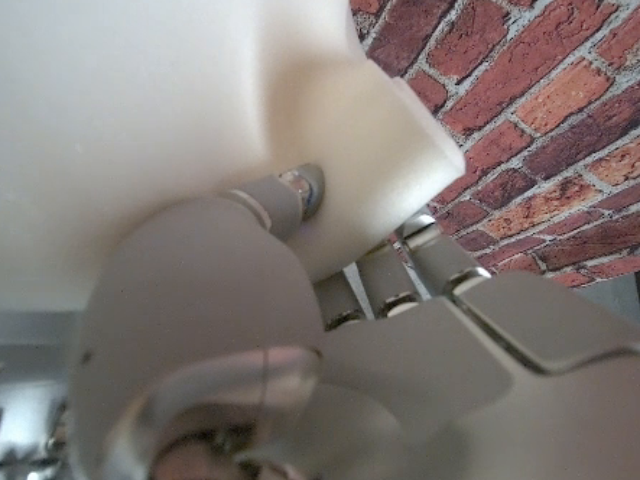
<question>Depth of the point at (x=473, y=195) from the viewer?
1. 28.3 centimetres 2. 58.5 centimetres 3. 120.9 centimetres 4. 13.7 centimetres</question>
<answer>2</answer>
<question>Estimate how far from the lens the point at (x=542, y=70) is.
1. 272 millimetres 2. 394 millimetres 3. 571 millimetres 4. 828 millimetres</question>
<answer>2</answer>
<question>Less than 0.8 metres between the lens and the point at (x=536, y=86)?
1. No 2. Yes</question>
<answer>2</answer>
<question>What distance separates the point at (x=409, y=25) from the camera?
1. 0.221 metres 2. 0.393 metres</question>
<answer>2</answer>
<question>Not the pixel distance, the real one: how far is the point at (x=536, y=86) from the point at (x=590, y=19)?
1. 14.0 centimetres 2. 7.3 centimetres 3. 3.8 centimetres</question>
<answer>2</answer>
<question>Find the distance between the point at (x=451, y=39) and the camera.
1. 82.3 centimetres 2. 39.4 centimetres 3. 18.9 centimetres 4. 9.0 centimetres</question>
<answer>2</answer>
